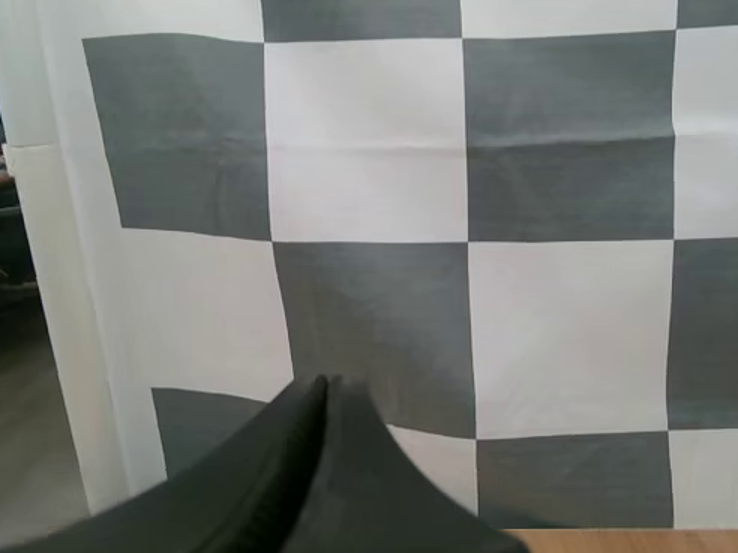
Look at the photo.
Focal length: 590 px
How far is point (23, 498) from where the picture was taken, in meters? The distance from the camera to point (23, 498) is 1.721 m.
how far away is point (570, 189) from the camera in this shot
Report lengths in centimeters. Point (570, 189) sits 43.8 cm from the camera.
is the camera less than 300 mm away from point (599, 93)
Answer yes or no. No.
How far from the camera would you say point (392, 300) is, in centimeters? The distance between the lens and point (392, 300) is 47.1 cm.
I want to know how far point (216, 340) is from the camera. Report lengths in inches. The distance from the camera to point (216, 340) is 20.5 in.
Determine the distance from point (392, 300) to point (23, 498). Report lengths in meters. The distance from point (392, 300) to point (23, 498) is 1.717 m.
